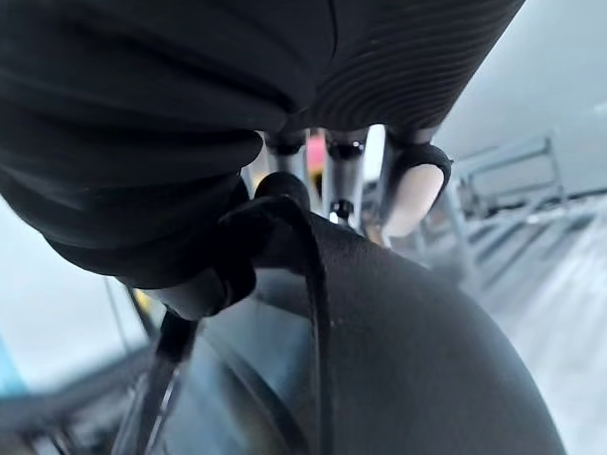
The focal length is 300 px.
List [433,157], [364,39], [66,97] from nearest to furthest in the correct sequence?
[66,97], [364,39], [433,157]

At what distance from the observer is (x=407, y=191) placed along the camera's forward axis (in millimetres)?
105

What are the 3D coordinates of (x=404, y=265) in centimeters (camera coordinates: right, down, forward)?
(2.4, 0.9, 7.1)

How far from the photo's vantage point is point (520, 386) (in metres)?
0.062

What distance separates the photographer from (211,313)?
0.295ft

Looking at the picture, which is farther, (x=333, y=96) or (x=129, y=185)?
(x=333, y=96)

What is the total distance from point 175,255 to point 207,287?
1.8 centimetres

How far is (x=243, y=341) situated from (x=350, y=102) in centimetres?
9.7

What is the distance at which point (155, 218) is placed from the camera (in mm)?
57

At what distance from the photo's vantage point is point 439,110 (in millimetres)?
86

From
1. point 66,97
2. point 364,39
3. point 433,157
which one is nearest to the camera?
point 66,97

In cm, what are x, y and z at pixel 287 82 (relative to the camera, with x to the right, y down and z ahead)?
(-0.3, -2.7, 5.6)

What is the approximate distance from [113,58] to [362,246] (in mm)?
55

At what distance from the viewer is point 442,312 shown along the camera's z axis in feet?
0.211

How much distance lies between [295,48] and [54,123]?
0.125 ft

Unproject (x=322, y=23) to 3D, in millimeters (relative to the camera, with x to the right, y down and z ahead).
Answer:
(3, -34, 50)

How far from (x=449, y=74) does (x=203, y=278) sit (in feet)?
0.262

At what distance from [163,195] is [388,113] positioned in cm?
6.5

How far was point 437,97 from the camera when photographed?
3.15 inches

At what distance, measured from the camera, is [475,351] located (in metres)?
0.061

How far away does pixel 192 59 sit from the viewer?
4.4cm

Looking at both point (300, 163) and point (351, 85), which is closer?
point (351, 85)

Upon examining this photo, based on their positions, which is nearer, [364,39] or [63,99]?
[63,99]
